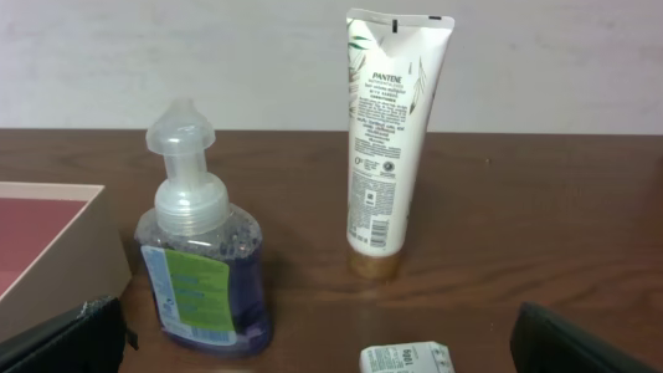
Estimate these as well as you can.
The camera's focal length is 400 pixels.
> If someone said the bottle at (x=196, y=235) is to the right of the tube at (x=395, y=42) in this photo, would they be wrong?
Yes
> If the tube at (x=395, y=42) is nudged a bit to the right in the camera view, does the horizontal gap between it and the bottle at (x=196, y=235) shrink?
No
